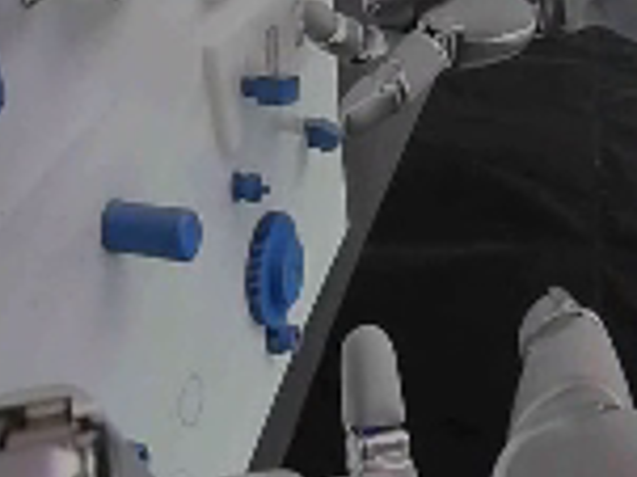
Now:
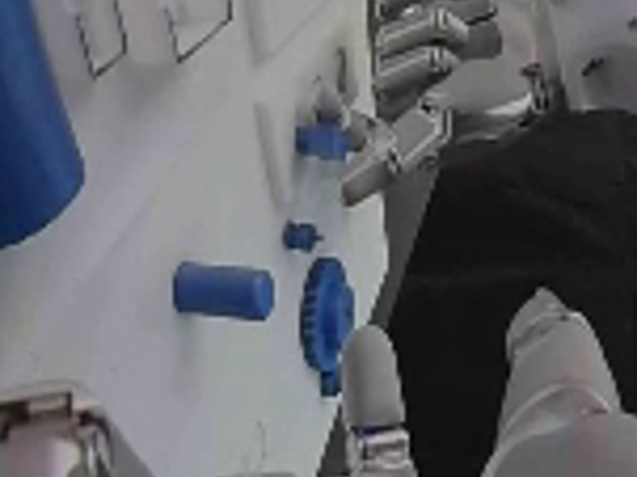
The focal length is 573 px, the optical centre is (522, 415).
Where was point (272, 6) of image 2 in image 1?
out of view
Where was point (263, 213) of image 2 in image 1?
[208, 158]
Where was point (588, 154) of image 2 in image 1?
[566, 136]
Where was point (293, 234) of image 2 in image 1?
[239, 183]
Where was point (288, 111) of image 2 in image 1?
[237, 58]
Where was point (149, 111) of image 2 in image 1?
[86, 47]
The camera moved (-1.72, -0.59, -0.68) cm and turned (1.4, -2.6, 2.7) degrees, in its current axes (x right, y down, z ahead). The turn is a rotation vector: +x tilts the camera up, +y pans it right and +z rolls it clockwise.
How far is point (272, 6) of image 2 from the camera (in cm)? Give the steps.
In image 1: out of view, so can't triangulate
Depth by eye ≈ 21.3 cm
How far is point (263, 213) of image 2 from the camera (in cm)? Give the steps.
In image 1: (208, 158)
Lens distortion: too large to triangulate
Depth by eye ≈ 24.8 cm
